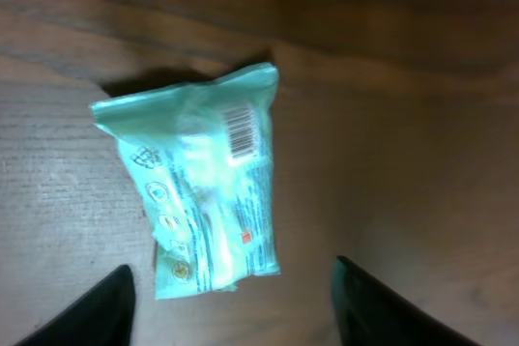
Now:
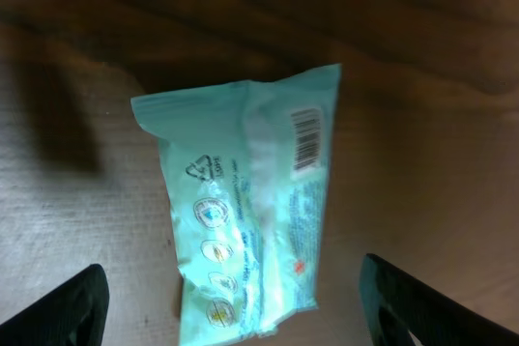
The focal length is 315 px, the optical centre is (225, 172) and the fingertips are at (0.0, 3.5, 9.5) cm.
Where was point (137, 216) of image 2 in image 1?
[115, 192]
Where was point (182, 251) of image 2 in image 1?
[149, 221]
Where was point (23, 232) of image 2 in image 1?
[30, 203]
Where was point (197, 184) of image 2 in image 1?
[144, 170]
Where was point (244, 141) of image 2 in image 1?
[179, 136]
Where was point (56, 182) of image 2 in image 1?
[50, 167]
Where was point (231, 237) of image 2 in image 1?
[176, 212]
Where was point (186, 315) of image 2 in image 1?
[159, 270]
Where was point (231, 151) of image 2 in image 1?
[169, 144]
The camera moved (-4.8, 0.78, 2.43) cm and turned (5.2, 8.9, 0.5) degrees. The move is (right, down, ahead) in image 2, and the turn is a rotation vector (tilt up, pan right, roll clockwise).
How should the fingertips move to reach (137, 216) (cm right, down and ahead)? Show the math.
In image 1: (115, 192)
Lens distortion: small
Without the rotation = (115, 192) rotated by (-5.2, -8.9, -0.5) degrees = (55, 225)
Shift in x = 55 - 137 = -82 px
Pixels from centre = 55 - 225 = -170 px
Depth = (focal length × move right - pixels from centre × move ahead) / shift = (315 × (-4.8) - (-170) × 2.43) / (-82) = (-1512 - (-413.1)) / (-82) = -1098.9 / (-82) = 13.4 cm
Right of the camera = (x - centre x) × depth / focal length = (137 - 225) × 13.4 / 315 = -3.7 cm
Down from the camera = (y - centre y) × depth / focal length = (216 - 172) × 13.4 / 315 = 1.9 cm
Offset = (right, down, depth) - fingertips = (-3.7, 1.9, 13.4) - (0.0, 3.5, 9.5) = (-3.7, -1.6, 3.9) cm
Would the fingertips close on that exact spot? no
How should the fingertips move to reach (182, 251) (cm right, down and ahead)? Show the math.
In image 1: (149, 221)
Lens distortion: small
Without the rotation = (149, 221) rotated by (-5.2, -8.9, -0.5) degrees = (93, 255)
Shift in x = 93 - 182 = -89 px
Pixels from centre = 93 - 225 = -132 px
Depth = (focal length × move right - pixels from centre × move ahead) / shift = (315 × (-4.8) - (-132) × 2.43) / (-89) = (-1512 - (-320.76)) / (-89) = -1191.24 / (-89) = 13.4 cm
Right of the camera = (x - centre x) × depth / focal length = (182 - 225) × 13.4 / 315 = -1.8 cm
Down from the camera = (y - centre y) × depth / focal length = (251 - 172) × 13.4 / 315 = 3.4 cm
Offset = (right, down, depth) - fingertips = (-1.8, 3.4, 13.4) - (0.0, 3.5, 9.5) = (-1.8, -0.1, 3.9) cm
Would the fingertips close on that exact spot? no
